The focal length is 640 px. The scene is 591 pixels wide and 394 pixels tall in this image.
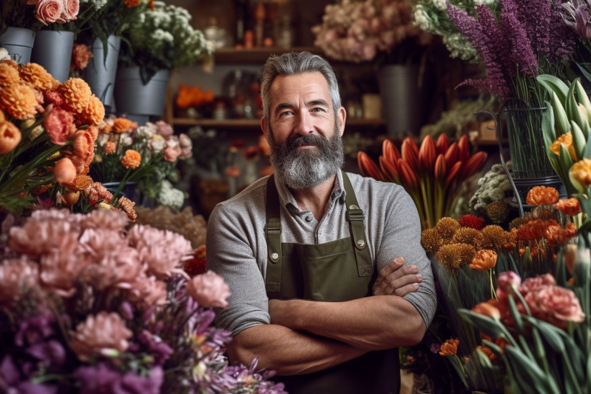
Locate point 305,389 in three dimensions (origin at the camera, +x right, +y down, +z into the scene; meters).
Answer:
(0.02, 0.47, 1.58)

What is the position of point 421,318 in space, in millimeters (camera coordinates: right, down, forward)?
(300, 287, 1531)

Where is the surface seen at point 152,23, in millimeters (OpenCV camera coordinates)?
(-558, -678, 2522)

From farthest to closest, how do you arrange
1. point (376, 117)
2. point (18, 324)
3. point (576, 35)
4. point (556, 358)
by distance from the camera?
point (376, 117) → point (576, 35) → point (556, 358) → point (18, 324)

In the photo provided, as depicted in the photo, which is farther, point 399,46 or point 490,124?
point 399,46

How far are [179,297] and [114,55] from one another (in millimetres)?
1443

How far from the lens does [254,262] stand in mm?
1627

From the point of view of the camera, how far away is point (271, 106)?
179cm

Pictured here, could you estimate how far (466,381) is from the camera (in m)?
1.18

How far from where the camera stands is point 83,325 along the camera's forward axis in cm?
77

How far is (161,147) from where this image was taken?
2421mm

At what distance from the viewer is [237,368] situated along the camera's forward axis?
3.67 ft

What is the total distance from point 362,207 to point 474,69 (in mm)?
1563

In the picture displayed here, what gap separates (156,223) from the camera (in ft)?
7.41

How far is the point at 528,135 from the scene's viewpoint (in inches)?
63.8

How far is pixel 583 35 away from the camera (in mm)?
1462

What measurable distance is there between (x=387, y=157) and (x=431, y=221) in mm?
243

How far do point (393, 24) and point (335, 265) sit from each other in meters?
2.35

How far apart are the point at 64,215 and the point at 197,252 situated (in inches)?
45.0

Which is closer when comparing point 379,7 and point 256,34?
point 379,7

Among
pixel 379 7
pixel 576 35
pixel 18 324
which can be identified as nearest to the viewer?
pixel 18 324

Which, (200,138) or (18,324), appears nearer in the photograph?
(18,324)

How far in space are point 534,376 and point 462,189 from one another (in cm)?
151
